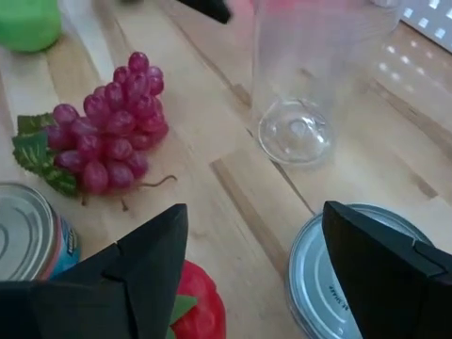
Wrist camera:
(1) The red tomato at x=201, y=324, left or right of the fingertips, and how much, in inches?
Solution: 0.9 inches to the left
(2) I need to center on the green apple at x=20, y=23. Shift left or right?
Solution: left
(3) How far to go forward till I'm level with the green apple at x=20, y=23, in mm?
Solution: approx. 215 millimetres
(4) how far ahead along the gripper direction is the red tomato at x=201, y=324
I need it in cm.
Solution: approx. 0.5 centimetres
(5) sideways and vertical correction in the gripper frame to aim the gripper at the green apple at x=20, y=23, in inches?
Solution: 8.2 inches to the left, 3.2 inches up
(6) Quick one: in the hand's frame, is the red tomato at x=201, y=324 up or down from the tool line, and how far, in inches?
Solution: 2.2 inches down
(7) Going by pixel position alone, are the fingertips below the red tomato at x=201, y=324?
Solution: no
